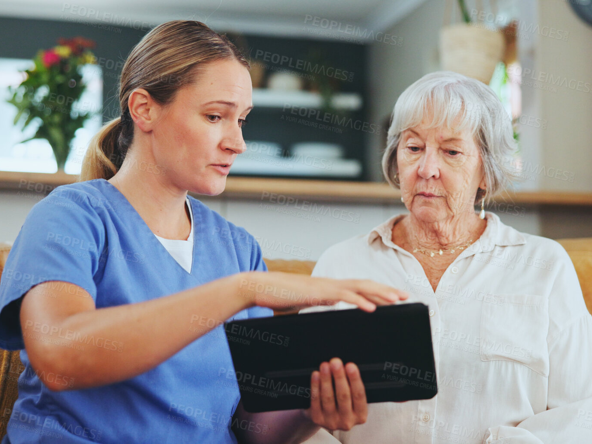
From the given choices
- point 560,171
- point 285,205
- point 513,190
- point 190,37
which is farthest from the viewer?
point 560,171

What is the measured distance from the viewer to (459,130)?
128 cm

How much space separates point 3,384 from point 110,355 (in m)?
0.56

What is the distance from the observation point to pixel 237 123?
109cm

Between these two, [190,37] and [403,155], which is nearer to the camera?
[190,37]

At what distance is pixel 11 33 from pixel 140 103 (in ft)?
14.3

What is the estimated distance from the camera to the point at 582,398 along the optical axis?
1.13 meters

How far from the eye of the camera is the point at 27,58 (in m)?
4.73

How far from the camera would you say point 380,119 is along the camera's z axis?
4.78 meters

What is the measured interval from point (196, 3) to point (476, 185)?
159 inches

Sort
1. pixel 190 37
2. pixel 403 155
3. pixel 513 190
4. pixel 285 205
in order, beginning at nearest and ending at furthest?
1. pixel 190 37
2. pixel 403 155
3. pixel 513 190
4. pixel 285 205

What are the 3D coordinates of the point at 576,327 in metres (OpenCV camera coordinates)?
(0.56, 0.21, 1.17)

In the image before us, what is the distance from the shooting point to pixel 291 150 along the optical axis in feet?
16.2

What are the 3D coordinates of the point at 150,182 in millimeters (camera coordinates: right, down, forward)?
(-266, -72, 1086)

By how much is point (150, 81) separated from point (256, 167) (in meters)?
3.57

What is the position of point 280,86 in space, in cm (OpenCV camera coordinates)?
(-12, -109, 475)

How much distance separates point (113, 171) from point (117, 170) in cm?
1

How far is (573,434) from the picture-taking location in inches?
43.6

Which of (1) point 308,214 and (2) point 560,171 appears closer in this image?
(1) point 308,214

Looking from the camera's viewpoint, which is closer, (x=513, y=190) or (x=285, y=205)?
(x=513, y=190)

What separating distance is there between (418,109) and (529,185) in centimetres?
167

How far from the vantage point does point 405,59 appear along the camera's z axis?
4401 millimetres

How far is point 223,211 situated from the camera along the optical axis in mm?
2051
